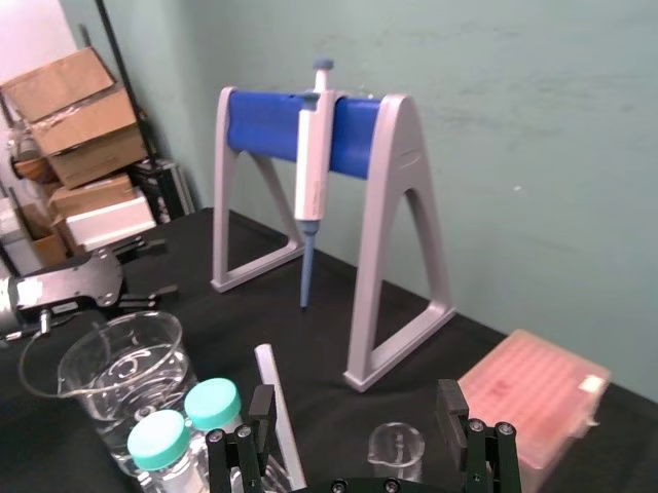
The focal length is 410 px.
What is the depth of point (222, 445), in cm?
14.6
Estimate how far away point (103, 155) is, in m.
1.664
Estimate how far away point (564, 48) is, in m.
0.538
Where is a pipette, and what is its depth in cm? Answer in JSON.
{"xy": [316, 115], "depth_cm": 35.9}
